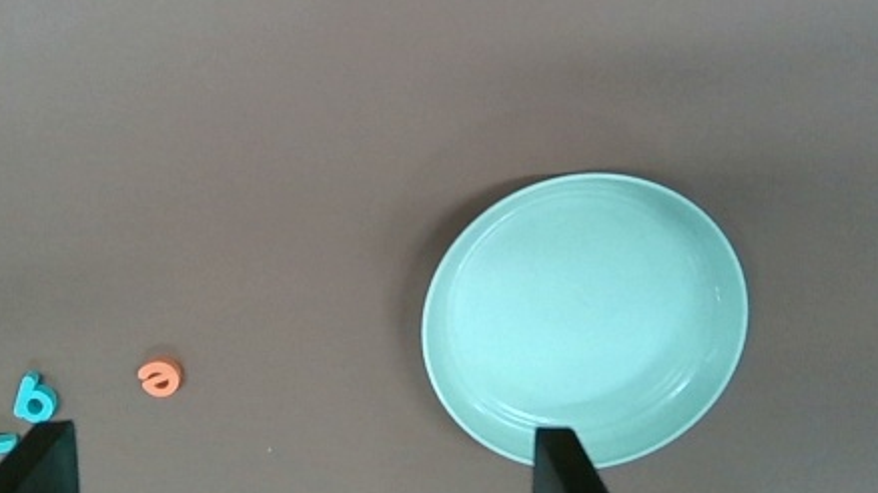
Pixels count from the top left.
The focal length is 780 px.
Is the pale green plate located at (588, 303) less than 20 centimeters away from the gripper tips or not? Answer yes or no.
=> no
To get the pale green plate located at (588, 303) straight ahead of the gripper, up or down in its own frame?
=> down
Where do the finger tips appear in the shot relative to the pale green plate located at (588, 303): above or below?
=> below
